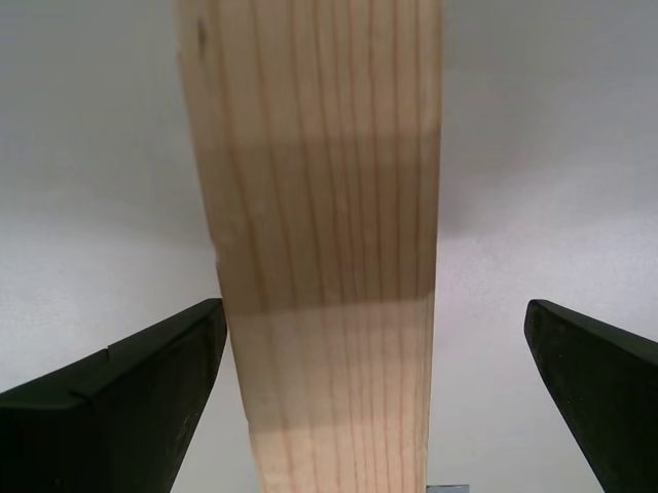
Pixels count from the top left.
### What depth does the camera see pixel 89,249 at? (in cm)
approx. 14.0 cm

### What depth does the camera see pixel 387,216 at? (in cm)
approx. 8.1 cm

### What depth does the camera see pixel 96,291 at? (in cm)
approx. 14.6 cm

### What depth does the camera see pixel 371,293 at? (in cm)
approx. 8.7 cm

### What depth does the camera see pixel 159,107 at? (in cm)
approx. 12.3 cm

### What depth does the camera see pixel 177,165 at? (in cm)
approx. 12.9 cm

